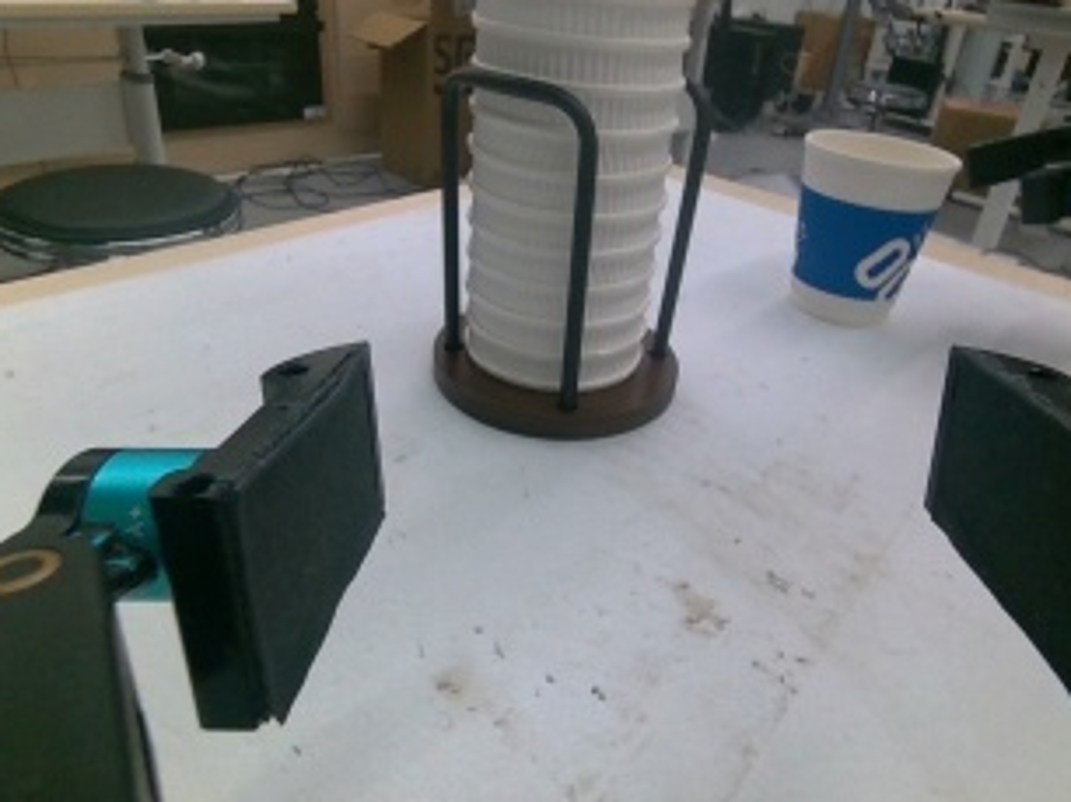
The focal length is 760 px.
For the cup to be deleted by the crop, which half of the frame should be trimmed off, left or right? right
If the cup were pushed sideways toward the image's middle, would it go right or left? left
